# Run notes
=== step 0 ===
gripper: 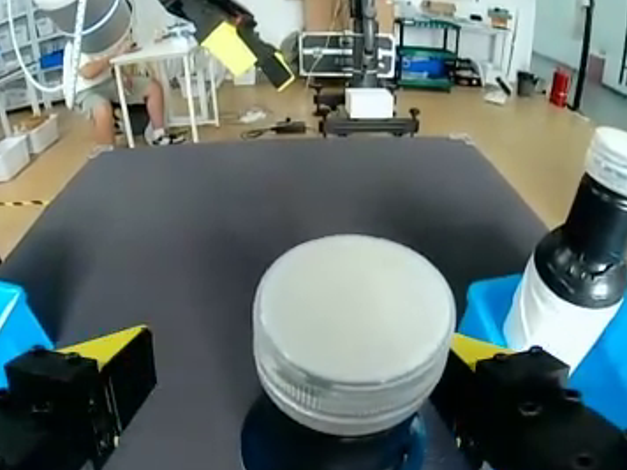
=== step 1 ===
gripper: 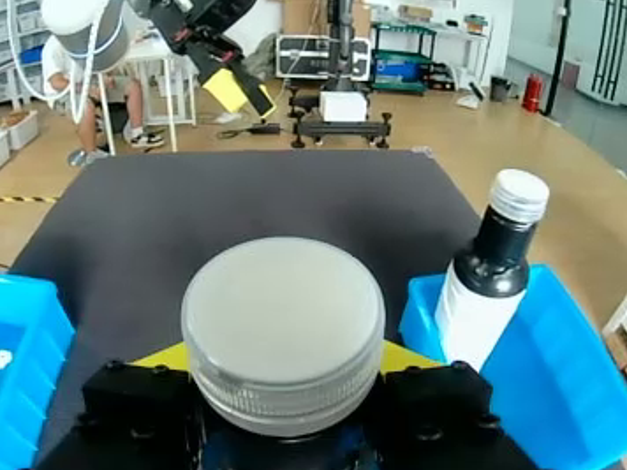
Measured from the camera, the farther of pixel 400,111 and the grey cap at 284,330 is pixel 400,111.
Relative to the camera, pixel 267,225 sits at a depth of 51cm.
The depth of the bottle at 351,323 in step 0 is 6cm.
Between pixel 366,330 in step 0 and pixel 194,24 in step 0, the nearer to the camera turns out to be pixel 366,330 in step 0.
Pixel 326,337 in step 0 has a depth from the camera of 6cm.
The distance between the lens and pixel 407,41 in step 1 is 372cm.
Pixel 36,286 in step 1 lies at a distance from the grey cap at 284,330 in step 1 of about 33cm.
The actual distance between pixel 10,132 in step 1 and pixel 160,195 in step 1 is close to 292cm.
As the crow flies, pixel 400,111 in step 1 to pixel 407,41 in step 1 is 126cm.
